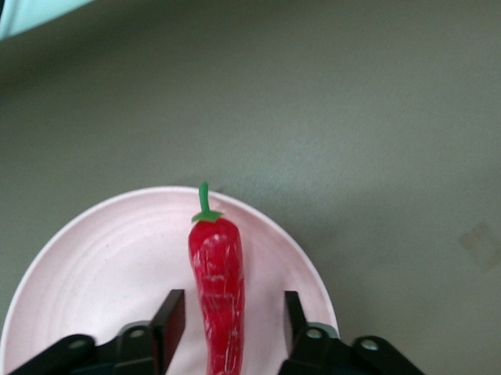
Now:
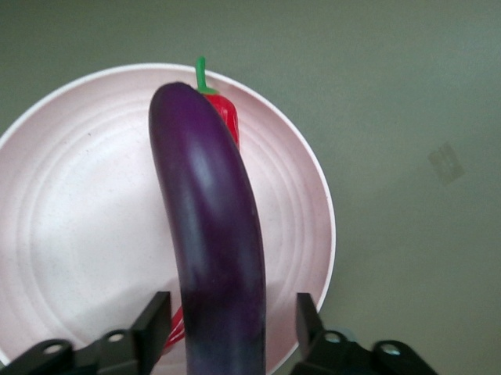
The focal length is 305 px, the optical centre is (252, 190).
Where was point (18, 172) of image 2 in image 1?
[48, 285]
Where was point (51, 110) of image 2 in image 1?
[72, 233]
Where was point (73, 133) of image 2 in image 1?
[93, 246]
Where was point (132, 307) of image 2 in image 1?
out of view
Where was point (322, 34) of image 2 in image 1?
[329, 125]
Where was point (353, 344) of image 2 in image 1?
on the gripper
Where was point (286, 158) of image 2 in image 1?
[289, 265]
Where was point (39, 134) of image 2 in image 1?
[64, 252]
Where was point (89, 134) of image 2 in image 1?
[107, 246]
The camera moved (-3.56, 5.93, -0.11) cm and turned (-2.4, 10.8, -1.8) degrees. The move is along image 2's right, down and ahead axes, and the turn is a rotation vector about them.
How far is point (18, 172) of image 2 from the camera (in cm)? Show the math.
In image 1: (48, 285)
Lens distortion: small
Corrected for the turn = (48, 285) rotated by (2.4, -10.8, 1.8) degrees = (-48, 277)
Shift in y = 277 − 172 = 105 px
Pixels from centre = 277 − 190 = 87 px
Depth = (focal length × move down − pixels from centre × move ahead) ÷ shift = (305 × 5.93 − 87 × (-0.11)) ÷ 105 = (1808.65 − (-9.57)) ÷ 105 = 1818.22 ÷ 105 = 17.3 cm
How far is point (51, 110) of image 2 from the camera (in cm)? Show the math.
In image 1: (72, 233)
Lens distortion: small
Corrected for the turn = (72, 233) rotated by (2.4, -10.8, 1.8) degrees = (-16, 218)
Shift in y = 218 − 110 = 108 px
Pixels from centre = 218 − 190 = 28 px
Depth = (focal length × move down − pixels from centre × move ahead) ÷ shift = (305 × 5.93 − 28 × (-0.11)) ÷ 108 = (1808.65 − (-3.08)) ÷ 108 = 1811.73 ÷ 108 = 16.8 cm
